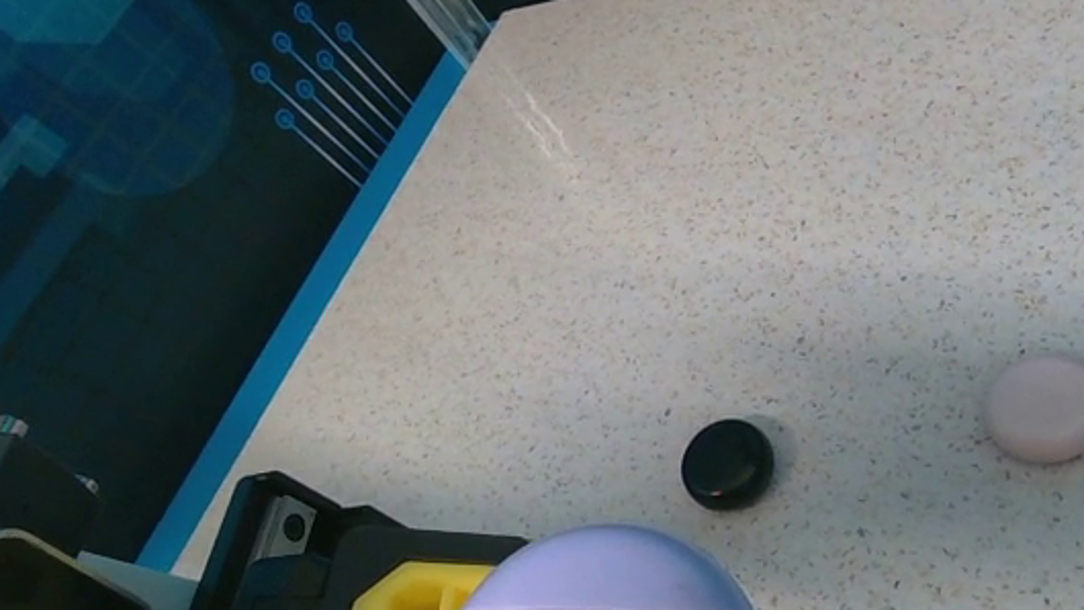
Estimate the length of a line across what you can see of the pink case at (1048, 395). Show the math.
Real span ≈ 4.9 cm
Endpoints: (1048, 355), (1048, 463)
Span in pixels = 463 - 355 = 108 px
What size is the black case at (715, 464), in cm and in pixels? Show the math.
Real span ≈ 4.8 cm
Endpoints: (682, 464), (774, 464)
Span in pixels = 774 - 682 = 92 px
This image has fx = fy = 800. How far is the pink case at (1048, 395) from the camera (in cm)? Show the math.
Depth = focal length × real span / span in pixels = 800 × 4.9 / 108 = 36.3 cm
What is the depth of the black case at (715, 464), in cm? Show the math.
Depth = focal length × real span / span in pixels = 800 × 4.8 / 92 = 41.7 cm
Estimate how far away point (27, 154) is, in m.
0.593
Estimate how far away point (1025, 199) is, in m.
0.415
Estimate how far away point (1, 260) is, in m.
0.591
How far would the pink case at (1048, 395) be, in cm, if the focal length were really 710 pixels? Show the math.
Depth = focal length × real span / span in pixels = 710 × 4.9 / 108 = 32.2 cm
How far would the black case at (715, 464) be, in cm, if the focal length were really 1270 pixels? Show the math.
Depth = focal length × real span / span in pixels = 1270 × 4.8 / 92 = 66.3 cm
